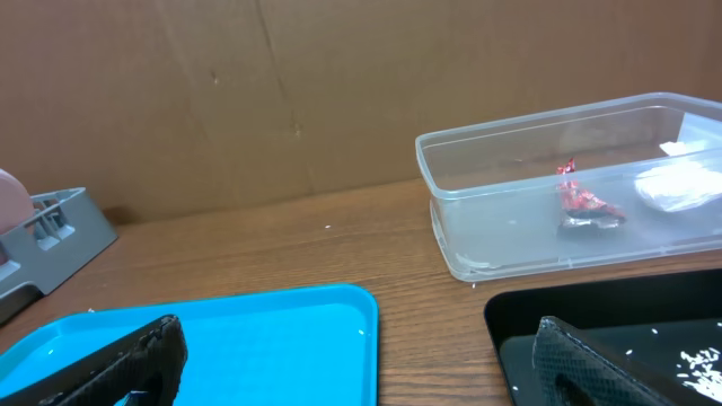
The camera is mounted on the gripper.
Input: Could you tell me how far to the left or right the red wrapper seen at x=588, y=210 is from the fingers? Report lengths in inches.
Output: right by 8 in
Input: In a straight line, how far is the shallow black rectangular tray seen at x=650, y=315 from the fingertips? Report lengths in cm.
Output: 30 cm
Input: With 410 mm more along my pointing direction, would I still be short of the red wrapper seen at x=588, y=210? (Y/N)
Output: N
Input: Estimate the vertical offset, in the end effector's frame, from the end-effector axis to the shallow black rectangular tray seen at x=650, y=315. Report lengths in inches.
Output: down by 5 in
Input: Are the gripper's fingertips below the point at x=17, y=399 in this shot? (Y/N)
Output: N
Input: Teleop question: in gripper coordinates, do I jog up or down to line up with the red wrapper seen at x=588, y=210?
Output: down
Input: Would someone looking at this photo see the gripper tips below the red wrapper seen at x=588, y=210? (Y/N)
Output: Y
